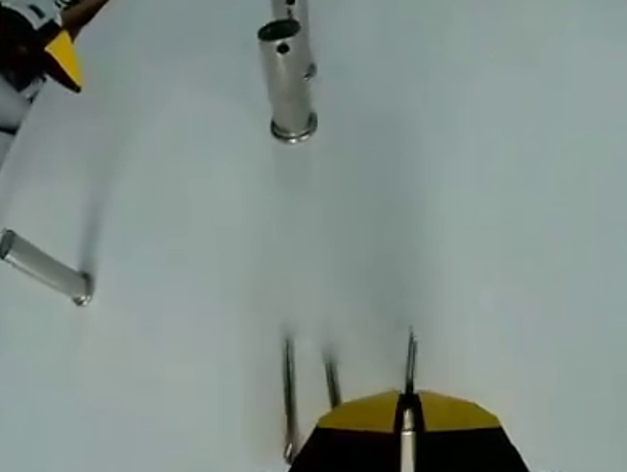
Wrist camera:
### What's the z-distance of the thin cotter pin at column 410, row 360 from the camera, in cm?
13.2 centimetres

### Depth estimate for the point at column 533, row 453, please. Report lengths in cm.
10.5 centimetres

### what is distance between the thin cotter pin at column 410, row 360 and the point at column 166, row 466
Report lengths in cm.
12.5 centimetres

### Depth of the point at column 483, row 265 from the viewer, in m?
0.145 metres

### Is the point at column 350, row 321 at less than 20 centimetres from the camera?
Yes

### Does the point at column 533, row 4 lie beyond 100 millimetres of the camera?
Yes

